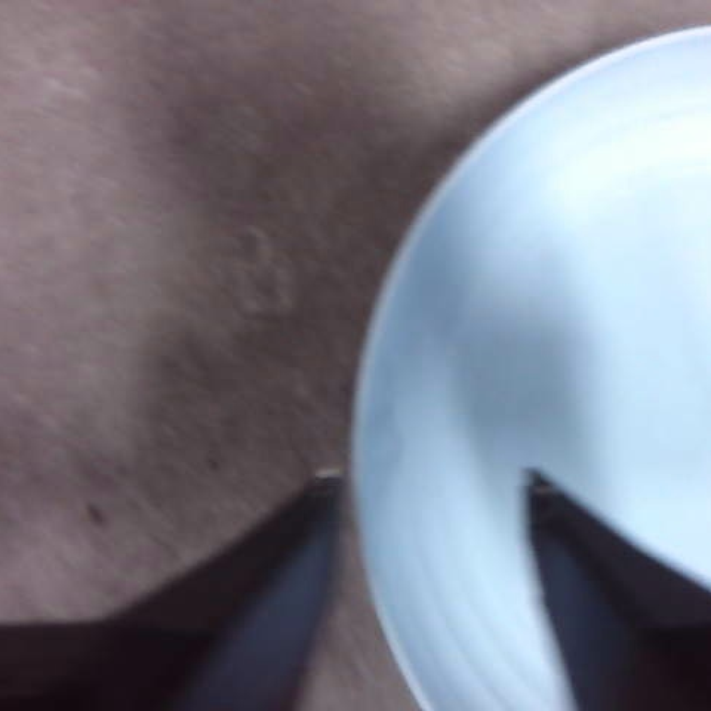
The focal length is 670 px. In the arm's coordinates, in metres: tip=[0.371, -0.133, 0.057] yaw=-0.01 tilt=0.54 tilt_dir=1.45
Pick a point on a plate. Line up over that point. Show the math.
Plate: at (637, 302)
Where the gripper would land: (427, 508)
Offset right in the picture ≈ 0.055 m
Offset up in the picture ≈ 0.053 m
Picture right, in the arm's axes = (cos(yaw), sin(yaw)) = (cos(-0.01), sin(-0.01)) = (1.000, -0.010)
Picture up, in the arm's axes = (-sin(yaw), cos(yaw)) = (0.010, 1.000)
Move = offset right · picture right + offset up · picture up = 0.055 · (1.000, -0.010) + 0.053 · (0.010, 1.000) = (0.056, 0.052) m
New position = tip + move = (0.371, -0.133) + (0.056, 0.052) = (0.427, -0.081) m
Distance to move = √(0.056² + 0.052²) = 0.076 m
Lined up to begin with (within 0.02 m)? 0.076 ≥ 0.02, so no
